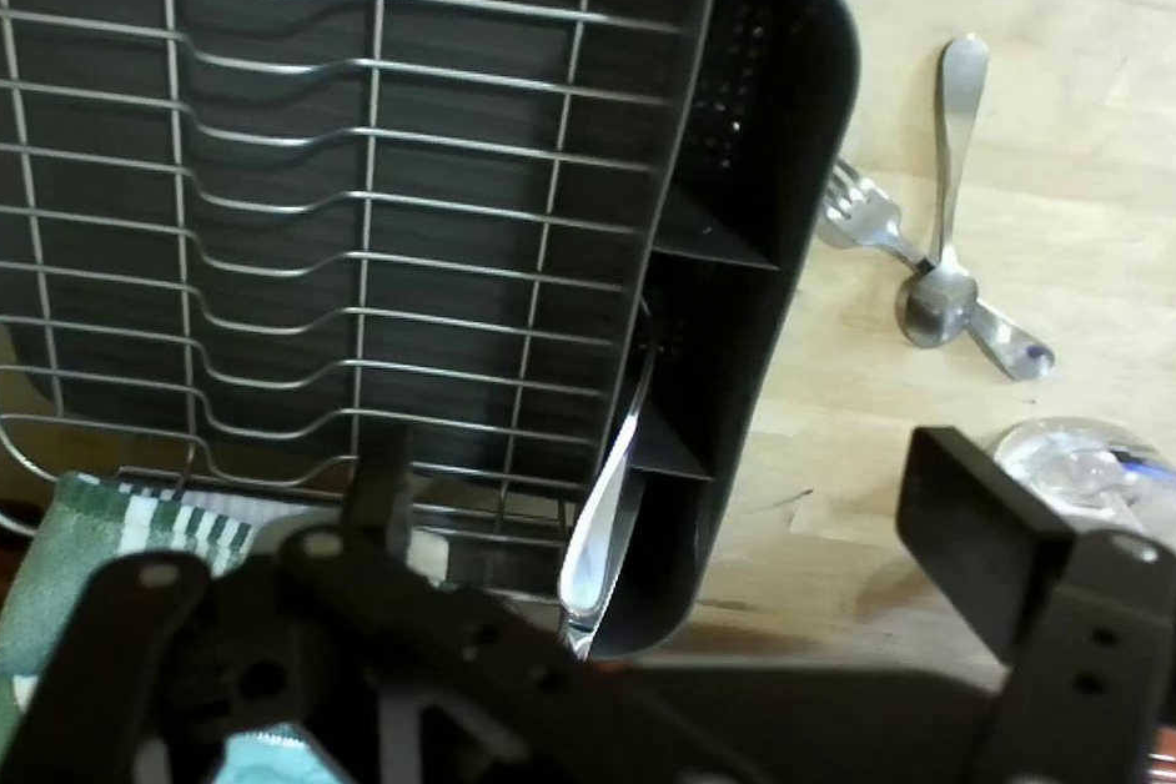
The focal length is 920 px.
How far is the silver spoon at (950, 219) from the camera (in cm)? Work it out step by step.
Real size ≈ 15.8 cm
Edge pixels: (928, 347), (983, 42)
Apparent size = √((983 − 928)² + (347 − 42)²) = 310 px
Depth = focal length × real size / apparent size = 920 × 15.8 / 310 = 46.9 cm
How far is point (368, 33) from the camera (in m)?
0.396
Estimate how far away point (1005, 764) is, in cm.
7.2
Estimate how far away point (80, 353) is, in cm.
48.3
